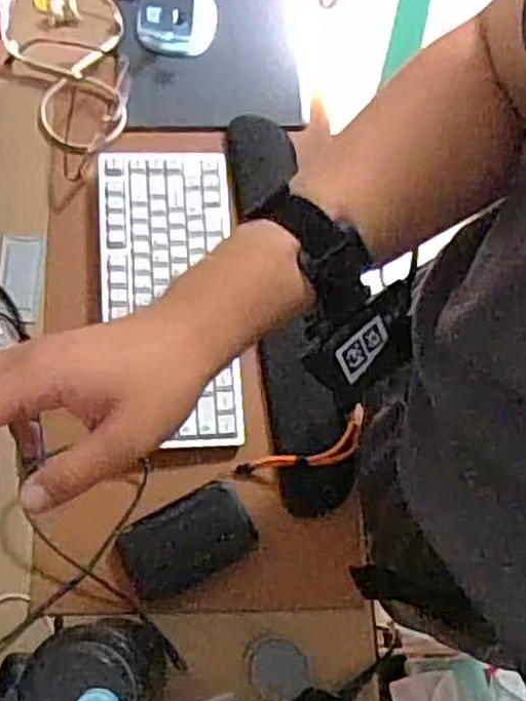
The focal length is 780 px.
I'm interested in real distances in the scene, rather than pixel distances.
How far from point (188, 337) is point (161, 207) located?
446 mm

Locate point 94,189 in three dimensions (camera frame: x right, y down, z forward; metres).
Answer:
(-0.175, -0.165, 0.802)

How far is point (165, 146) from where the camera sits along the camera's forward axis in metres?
0.830

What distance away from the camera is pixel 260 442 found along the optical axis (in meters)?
0.741

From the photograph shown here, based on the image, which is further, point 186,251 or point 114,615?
point 186,251

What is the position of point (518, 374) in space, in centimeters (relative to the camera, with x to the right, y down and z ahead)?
(11.5, 1.1, 35.8)

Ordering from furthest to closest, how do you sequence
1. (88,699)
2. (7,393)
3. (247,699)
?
(247,699) > (88,699) > (7,393)

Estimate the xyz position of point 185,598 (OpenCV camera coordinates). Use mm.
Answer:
(-73, 232, 707)

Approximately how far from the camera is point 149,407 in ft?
1.197

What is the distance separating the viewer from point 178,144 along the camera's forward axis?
83.4cm

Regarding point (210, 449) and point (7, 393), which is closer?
point (7, 393)

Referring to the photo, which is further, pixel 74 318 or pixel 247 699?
pixel 74 318

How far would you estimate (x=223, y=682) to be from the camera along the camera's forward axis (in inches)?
26.74

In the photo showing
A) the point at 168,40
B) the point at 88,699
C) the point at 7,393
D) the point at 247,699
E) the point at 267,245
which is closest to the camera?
the point at 7,393

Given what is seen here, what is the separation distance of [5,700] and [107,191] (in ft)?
1.618

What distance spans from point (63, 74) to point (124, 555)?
526 mm

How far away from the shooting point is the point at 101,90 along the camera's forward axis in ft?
2.842

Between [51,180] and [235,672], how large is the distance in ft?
1.756

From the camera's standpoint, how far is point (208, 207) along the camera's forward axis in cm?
80.3

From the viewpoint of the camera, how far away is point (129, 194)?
31.25 inches

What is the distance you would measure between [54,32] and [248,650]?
0.690 metres

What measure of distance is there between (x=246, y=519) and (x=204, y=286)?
400 mm

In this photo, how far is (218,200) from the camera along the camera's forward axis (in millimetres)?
808
